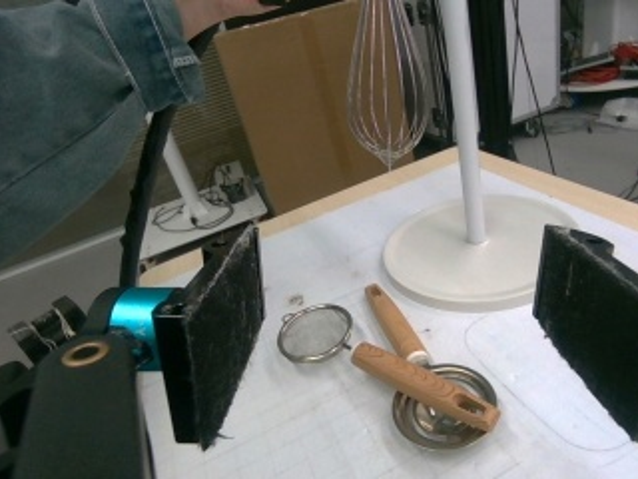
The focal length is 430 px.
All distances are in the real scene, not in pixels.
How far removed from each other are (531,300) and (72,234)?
2.94 m

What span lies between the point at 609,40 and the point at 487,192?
2730 mm

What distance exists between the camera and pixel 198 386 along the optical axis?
2.96 inches

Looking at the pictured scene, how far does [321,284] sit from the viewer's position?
492mm

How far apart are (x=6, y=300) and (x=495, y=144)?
2578 mm

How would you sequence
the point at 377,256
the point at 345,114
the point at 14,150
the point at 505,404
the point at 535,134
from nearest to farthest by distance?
the point at 505,404
the point at 14,150
the point at 377,256
the point at 345,114
the point at 535,134

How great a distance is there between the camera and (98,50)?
35.4 centimetres

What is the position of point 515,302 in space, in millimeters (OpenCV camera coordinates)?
(175, 56, 372)

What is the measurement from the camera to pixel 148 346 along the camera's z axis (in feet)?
0.25

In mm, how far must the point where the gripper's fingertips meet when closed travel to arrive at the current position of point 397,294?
336

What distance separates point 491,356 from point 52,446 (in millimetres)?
339

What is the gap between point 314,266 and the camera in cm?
53.0

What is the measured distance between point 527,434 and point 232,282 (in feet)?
0.88

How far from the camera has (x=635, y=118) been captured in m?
2.12

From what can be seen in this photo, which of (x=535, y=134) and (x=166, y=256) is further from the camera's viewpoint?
(x=535, y=134)

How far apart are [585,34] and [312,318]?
3099mm

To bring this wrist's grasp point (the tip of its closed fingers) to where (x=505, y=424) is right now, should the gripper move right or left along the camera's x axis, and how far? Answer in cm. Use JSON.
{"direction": "right", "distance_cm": 10.9}

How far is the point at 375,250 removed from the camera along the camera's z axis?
52.4 cm

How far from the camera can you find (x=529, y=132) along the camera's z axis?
93.14 inches

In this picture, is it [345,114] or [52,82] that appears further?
[345,114]

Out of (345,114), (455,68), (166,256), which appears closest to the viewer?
(455,68)

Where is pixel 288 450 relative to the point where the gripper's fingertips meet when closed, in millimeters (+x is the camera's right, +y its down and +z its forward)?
(-40, 149, 210)

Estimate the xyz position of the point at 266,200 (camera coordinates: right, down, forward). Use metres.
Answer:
(-0.273, -0.205, 2.322)

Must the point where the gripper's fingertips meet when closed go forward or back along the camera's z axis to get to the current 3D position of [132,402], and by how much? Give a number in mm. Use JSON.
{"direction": "back", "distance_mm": 55}

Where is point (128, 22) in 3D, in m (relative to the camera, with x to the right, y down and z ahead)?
(-0.150, -0.172, 0.355)

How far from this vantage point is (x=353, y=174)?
83.89 inches
